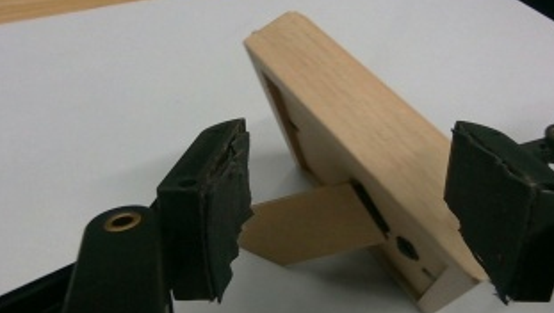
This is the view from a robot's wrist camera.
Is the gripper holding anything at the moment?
No, its jaws are open and nothing is gripped between them.
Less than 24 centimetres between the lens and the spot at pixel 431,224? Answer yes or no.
Yes.
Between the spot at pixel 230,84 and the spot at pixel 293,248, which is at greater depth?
The spot at pixel 230,84.
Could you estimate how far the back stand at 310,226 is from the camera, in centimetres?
18.8 centimetres.
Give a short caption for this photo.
Open gripper near a wooden frame on a white surface
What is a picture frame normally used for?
It is used to hold and display a photo or picture.
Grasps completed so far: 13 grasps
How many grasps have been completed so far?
13 grasps have been completed so far.
